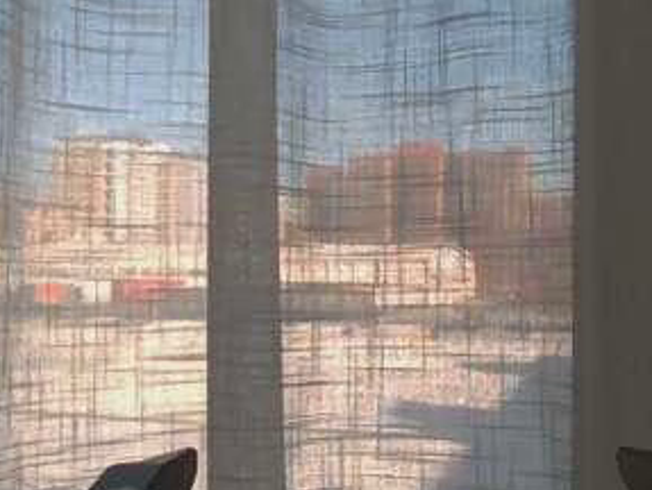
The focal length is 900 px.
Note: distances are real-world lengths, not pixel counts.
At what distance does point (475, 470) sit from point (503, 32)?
98.2 cm

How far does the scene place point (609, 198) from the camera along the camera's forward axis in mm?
1868

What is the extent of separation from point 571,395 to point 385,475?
461 millimetres

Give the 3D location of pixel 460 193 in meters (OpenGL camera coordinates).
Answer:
(0.304, 0.115, -2.017)

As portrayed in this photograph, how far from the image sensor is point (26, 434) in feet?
7.247

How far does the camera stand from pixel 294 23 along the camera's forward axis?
7.073 ft

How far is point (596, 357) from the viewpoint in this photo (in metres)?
1.882

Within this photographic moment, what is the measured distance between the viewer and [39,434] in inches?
86.99

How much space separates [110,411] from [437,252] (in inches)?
34.96

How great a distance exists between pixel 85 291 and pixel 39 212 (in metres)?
0.231

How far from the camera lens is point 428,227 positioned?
2.040 metres

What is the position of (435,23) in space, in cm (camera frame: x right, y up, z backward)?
(25.2, 51.0, -206.1)

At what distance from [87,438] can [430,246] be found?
96.1cm

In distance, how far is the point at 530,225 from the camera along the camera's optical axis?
195.3 cm

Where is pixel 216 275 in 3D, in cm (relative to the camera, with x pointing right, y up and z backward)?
(-25.8, -7.4, -215.4)

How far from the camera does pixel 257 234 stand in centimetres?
214.1

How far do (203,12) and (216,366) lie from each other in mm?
877

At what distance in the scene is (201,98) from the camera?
7.318 ft
